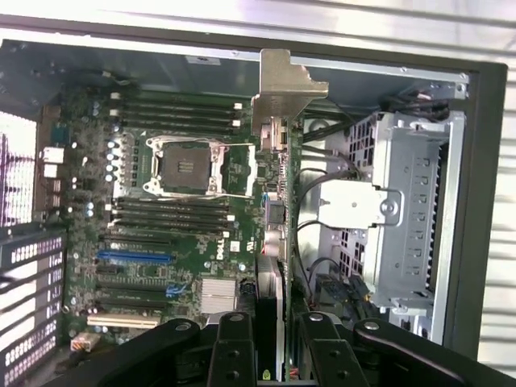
max dimension of the silver metal bracket at 351,205 (centimetres):
8.4
the silver metal bracket at 351,205 measured width (centimetres):
4.8
